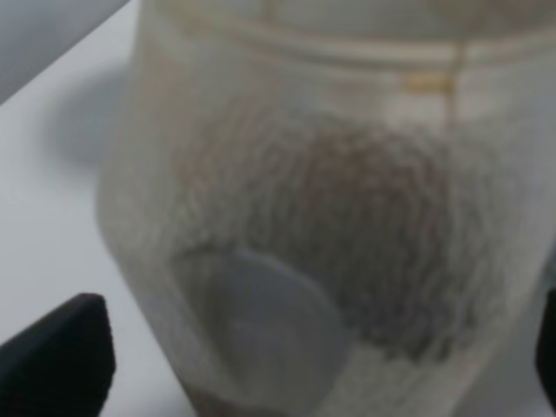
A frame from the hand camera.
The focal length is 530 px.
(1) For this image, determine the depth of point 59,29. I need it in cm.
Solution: Roughly 17.6 cm.
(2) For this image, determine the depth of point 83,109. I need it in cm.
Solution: Roughly 15.8 cm.
